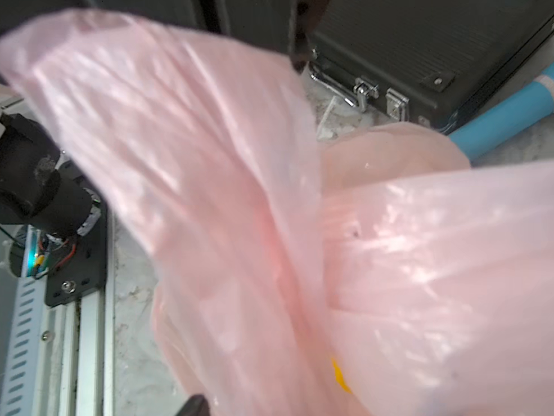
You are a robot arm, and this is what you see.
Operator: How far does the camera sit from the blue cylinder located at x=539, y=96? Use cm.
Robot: around 33.2 cm
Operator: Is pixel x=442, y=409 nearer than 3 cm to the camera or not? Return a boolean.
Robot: false
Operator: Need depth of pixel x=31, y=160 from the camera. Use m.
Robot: around 0.414 m
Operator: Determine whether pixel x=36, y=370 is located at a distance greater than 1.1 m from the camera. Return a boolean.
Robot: false
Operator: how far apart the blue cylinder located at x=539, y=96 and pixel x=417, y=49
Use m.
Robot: around 0.125 m
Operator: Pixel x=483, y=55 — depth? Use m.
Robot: around 0.344 m
